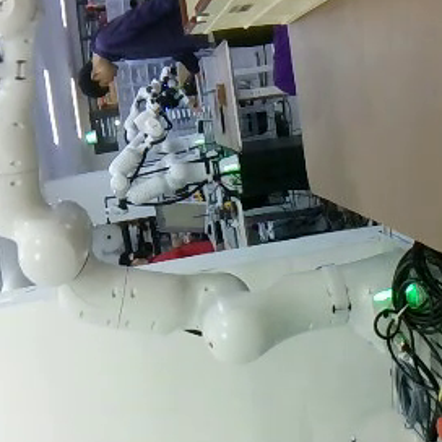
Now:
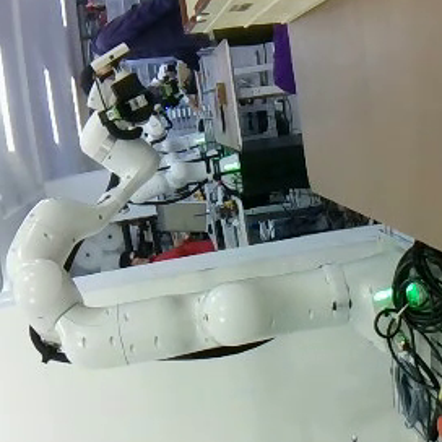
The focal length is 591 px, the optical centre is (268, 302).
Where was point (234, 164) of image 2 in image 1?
[234, 165]
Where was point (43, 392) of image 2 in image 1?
[42, 393]
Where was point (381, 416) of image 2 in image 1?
[380, 418]
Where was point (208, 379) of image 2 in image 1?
[208, 380]
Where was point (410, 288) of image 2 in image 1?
[409, 289]
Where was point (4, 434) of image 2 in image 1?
[3, 435]
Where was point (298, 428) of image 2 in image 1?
[297, 429]
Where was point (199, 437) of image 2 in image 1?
[198, 438]
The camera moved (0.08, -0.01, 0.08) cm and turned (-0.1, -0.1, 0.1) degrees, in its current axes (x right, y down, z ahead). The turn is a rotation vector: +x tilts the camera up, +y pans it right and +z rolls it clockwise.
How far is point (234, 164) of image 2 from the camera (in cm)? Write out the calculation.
Same point in image 1: (234, 165)
Lens distortion: small
Corrected for the turn = (234, 165) rotated by (0.1, 0.1, -0.1) degrees = (235, 164)
Parallax in x = 235 - 234 = 1 px, too small to triangulate
Estimated depth ≈ 268.9 cm
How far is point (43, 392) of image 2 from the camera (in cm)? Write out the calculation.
Same point in image 1: (42, 393)
Lens distortion: too large to triangulate
Estimated depth ≈ 149.1 cm
